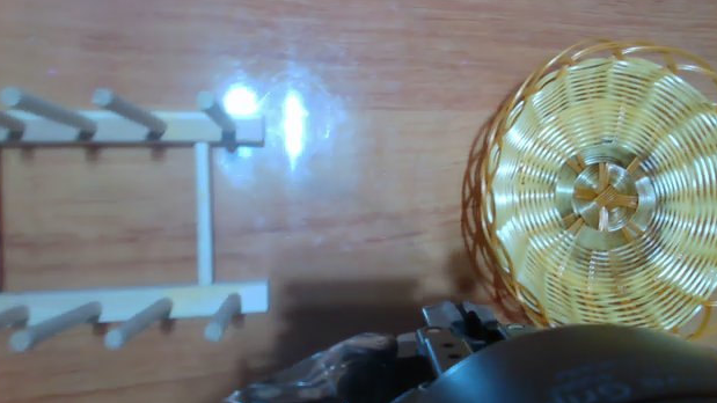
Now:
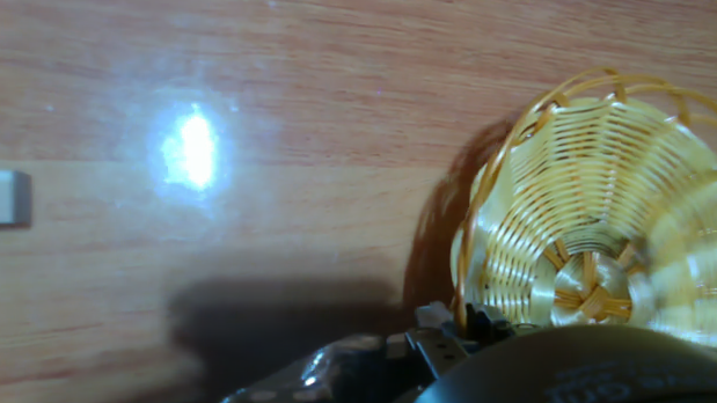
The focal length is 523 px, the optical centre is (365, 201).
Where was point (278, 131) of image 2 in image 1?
[399, 89]
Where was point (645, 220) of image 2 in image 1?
[649, 141]
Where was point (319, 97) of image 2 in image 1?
[424, 67]
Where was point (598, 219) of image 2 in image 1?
[610, 140]
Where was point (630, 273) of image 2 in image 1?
[637, 178]
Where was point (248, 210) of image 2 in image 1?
[382, 137]
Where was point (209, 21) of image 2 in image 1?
[359, 23]
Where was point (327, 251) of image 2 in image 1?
[429, 163]
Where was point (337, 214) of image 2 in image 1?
[435, 140]
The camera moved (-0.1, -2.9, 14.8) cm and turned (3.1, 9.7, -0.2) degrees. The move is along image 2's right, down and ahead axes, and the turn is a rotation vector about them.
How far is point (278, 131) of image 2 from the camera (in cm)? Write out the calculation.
In image 1: (399, 89)
Lens distortion: small
Without the rotation = (399, 89) rotated by (-3.1, -9.7, 0.2) degrees = (311, 118)
Parallax in x = 311 - 278 = 33 px
Pixels from centre = 311 - 365 = -54 px
Depth = (focal length * move right - pixels from centre * move ahead) / parallax = (523 * (-0.1) - (-54) * 14.8) / 33 = (-52.3 - (-799.2)) / 33 = 746.9 / 33 = 22.6 cm
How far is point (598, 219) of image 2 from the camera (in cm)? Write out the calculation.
In image 1: (610, 140)
Lens distortion: small
Without the rotation = (610, 140) rotated by (-3.1, -9.7, 0.2) degrees = (508, 172)
Parallax in x = 508 - 598 = -90 px
Pixels from centre = 508 - 365 = 143 px
Depth = (focal length * move right - pixels from centre * move ahead) / parallax = (523 * (-0.1) - 143 * 14.8) / (-90) = (-52.3 - 2116.4) / (-90) = -2168.7 / (-90) = 24.1 cm
